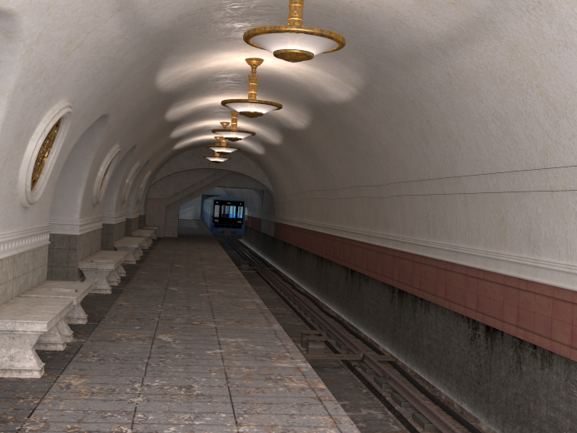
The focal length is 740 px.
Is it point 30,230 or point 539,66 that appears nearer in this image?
point 539,66

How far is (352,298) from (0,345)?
11.4 meters

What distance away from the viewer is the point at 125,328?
9.28 metres

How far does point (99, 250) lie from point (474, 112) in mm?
9368

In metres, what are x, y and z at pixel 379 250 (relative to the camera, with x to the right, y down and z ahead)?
(1.80, 0.67, 14.68)

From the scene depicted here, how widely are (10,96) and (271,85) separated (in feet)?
28.1

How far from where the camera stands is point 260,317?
10806 millimetres

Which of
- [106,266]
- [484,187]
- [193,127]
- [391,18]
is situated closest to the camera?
[391,18]

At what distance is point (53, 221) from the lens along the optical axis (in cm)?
1225

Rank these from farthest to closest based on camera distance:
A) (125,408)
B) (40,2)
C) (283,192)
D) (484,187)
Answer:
(283,192)
(484,187)
(125,408)
(40,2)

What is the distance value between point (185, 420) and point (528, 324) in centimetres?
436

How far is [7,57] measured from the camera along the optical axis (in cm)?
571

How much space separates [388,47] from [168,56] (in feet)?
10.2

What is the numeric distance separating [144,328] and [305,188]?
45.8 ft

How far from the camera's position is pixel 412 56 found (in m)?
8.85

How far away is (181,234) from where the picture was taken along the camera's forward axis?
36358 millimetres

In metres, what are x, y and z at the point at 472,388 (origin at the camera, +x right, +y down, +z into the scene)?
(2.46, 2.30, 9.95)

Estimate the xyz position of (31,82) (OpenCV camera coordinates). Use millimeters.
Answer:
(-2242, -1165, 6403)

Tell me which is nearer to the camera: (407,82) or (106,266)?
(407,82)

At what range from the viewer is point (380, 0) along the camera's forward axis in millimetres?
7744

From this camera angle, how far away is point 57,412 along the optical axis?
5.56m

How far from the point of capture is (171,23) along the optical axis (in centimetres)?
849

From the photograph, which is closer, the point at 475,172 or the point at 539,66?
the point at 539,66
